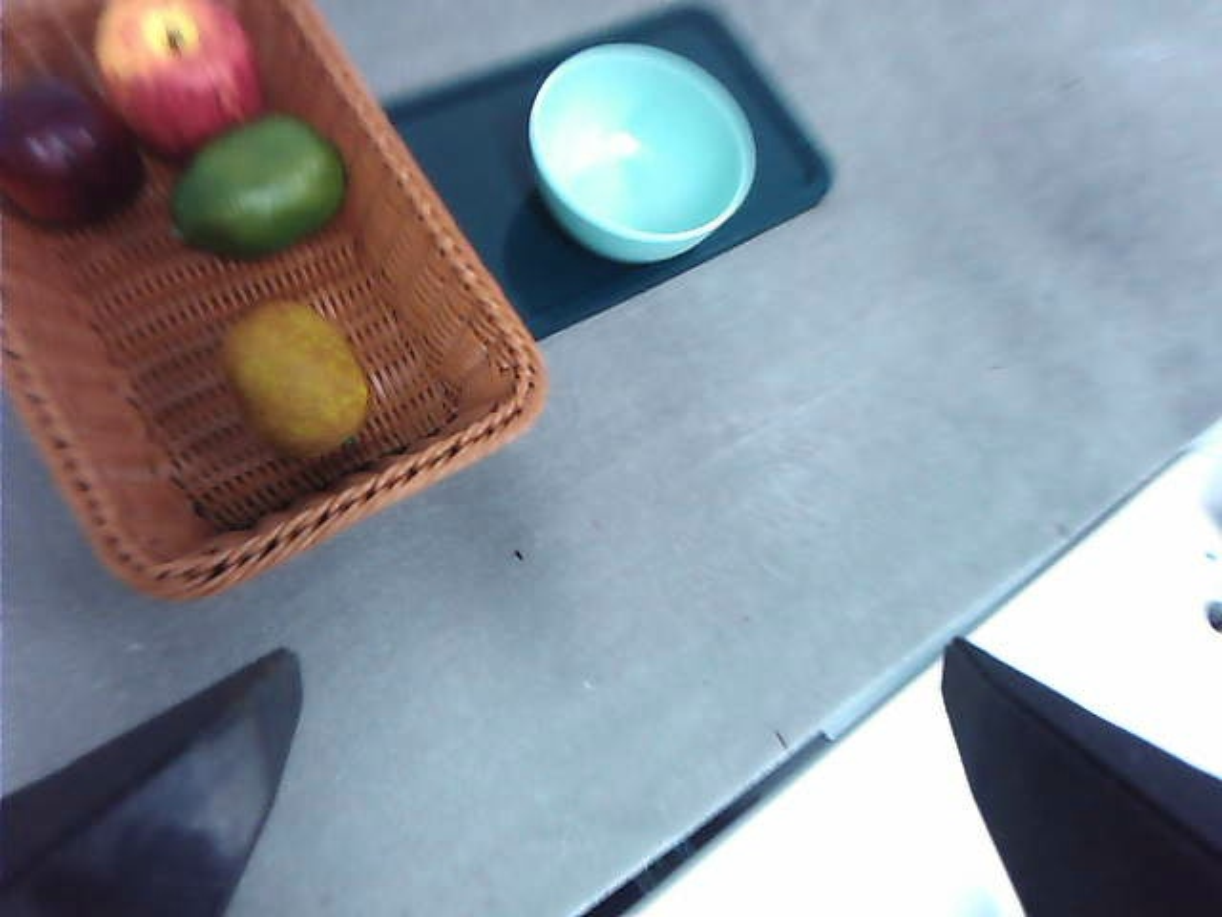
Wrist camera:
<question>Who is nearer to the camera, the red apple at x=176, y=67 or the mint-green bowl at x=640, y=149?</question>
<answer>red apple</answer>
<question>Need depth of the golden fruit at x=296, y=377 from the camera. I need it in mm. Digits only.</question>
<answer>377</answer>
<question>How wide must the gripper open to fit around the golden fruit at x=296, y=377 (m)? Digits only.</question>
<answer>0.051</answer>
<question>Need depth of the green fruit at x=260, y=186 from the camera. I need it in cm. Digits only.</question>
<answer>40.4</answer>
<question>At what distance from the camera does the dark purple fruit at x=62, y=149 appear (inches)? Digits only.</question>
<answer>15.1</answer>
